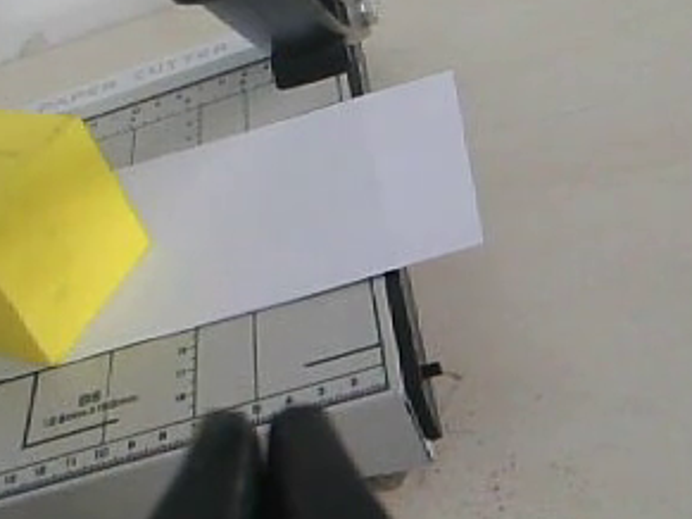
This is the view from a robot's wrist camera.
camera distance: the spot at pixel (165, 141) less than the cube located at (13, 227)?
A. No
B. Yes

A

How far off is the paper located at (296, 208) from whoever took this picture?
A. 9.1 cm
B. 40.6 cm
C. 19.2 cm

B

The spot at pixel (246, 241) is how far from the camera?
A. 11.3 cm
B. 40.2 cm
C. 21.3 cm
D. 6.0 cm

B

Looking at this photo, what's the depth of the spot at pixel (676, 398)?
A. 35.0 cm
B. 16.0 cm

A

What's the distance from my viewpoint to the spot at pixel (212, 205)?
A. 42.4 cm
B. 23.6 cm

A

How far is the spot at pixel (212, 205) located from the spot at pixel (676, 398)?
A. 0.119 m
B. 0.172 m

B

